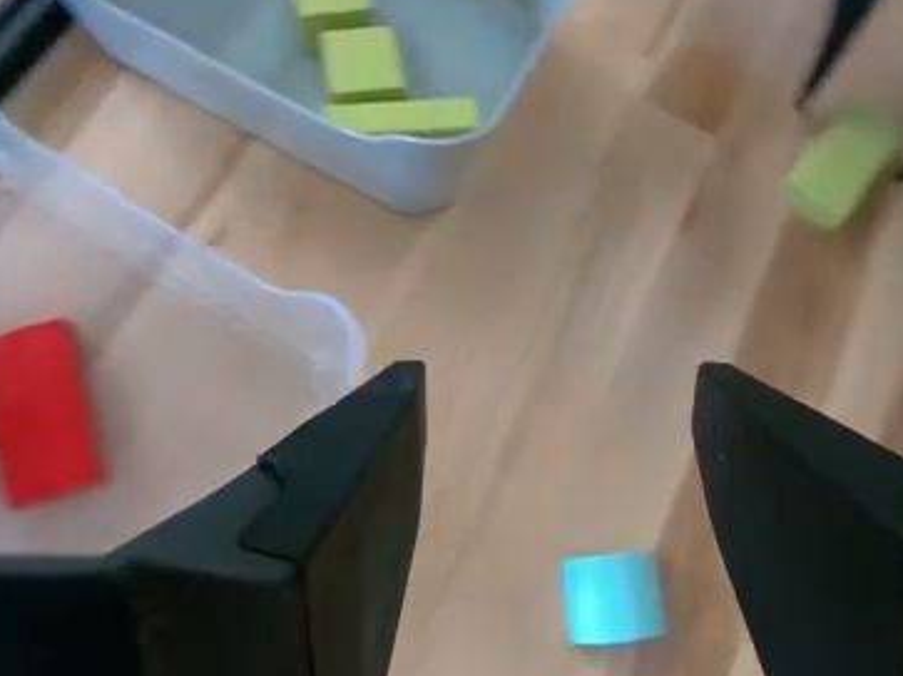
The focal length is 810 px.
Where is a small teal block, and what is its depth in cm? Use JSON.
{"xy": [613, 605], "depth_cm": 29.0}
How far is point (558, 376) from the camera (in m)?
0.332
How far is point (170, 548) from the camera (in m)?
0.059
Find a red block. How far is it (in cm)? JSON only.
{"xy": [33, 379], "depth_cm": 28.0}
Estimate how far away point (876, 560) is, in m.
0.067
